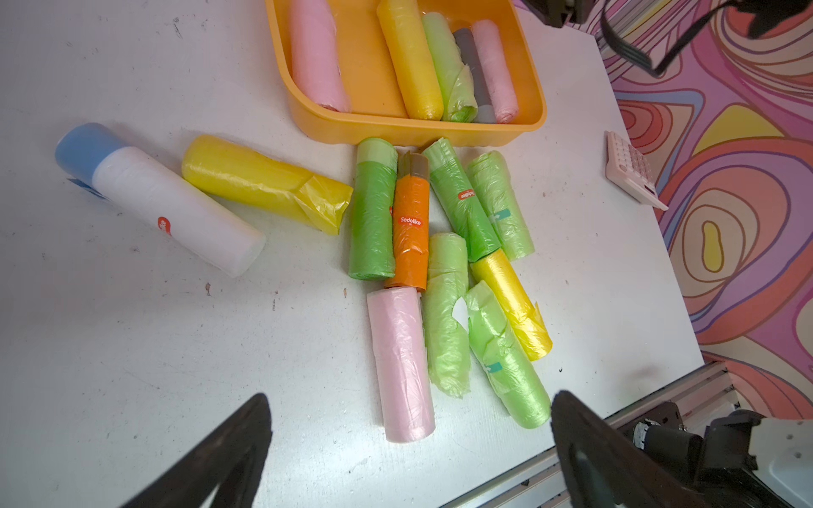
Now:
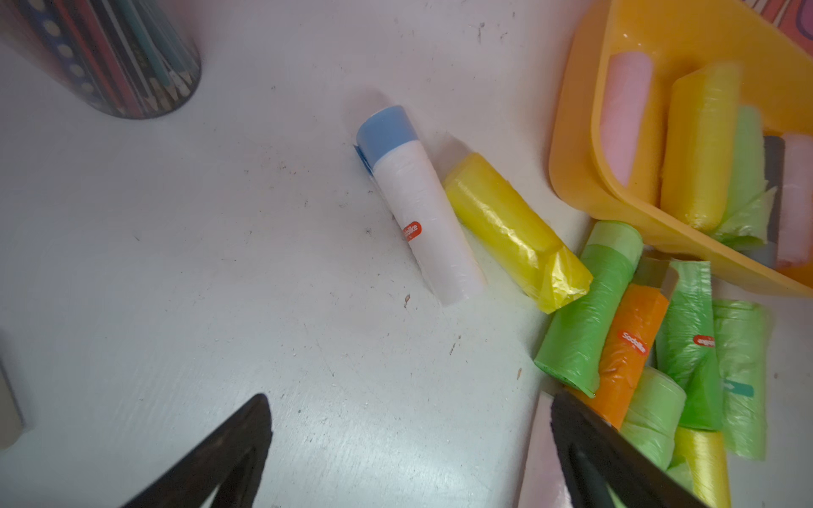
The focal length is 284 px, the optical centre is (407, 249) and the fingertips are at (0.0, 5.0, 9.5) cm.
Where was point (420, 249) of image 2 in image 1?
[182, 238]
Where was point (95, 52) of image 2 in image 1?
out of view
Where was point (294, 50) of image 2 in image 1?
out of view
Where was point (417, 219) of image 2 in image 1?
[160, 214]
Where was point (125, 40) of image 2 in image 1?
out of view
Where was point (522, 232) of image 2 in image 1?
[270, 181]
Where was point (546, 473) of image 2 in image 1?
[387, 351]
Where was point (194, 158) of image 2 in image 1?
out of view
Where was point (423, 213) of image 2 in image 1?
[162, 206]
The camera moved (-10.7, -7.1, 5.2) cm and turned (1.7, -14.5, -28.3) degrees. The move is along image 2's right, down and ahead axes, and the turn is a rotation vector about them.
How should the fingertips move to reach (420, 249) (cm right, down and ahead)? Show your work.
In image 1: (182, 238)
Lens distortion: small
Without the rotation = (182, 238) rotated by (-1.7, 14.5, 28.3) degrees = (304, 172)
Parallax in x = 304 - 420 = -116 px
Pixels from centre = 304 - 407 = -103 px
Depth = (focal length · move right - pixels from centre · move ahead) / parallax = (284 · (-10.7) - (-103) · 5.2) / (-116) = (-3038.8 - (-535.6)) / (-116) = -2503.2 / (-116) = 21.6 cm
Right of the camera = (x - centre x) · depth / focal length = (420 - 407) · 21.6 / 284 = 1.0 cm
Down from the camera = (y - centre y) · depth / focal length = (249 - 249) · 21.6 / 284 = 0.0 cm
Offset = (right, down, depth) - fingertips = (1.0, 0.0, 21.6) - (0.0, 5.0, 9.5) = (1.0, -5.0, 12.1) cm
Is that point where the fingertips would close? no
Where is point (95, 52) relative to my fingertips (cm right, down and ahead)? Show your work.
In image 1: out of view, so can't triangulate
Depth by eye ≈ 15.1 cm
Right of the camera ≈ -16.6 cm
Down from the camera ≈ -9.8 cm
Offset = (right, down, depth) - fingertips = (-16.6, -9.8, 15.1) - (0.0, 5.0, 9.5) = (-16.6, -14.8, 5.6) cm
Is that point where the fingertips would close? no
